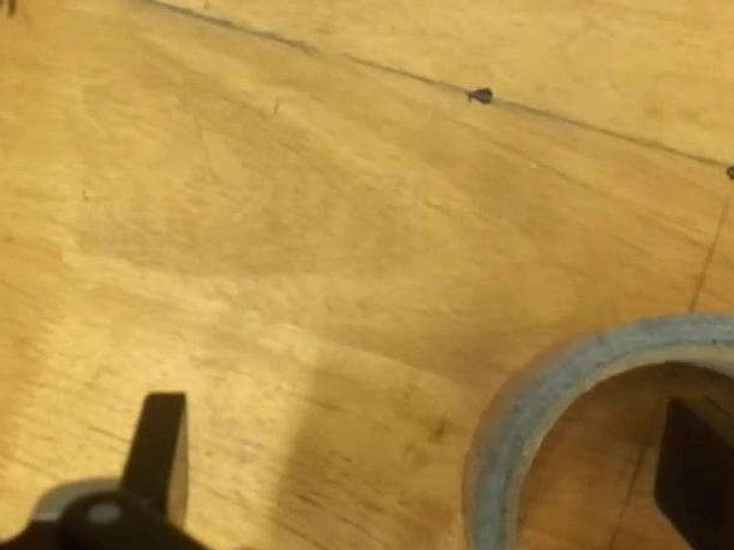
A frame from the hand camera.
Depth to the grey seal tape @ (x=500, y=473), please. 19.1 centimetres
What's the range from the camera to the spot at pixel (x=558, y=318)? 24.2 centimetres
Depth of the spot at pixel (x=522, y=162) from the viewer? 24.7 centimetres
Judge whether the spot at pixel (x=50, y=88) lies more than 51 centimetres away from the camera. no
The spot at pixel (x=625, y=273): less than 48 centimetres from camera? yes
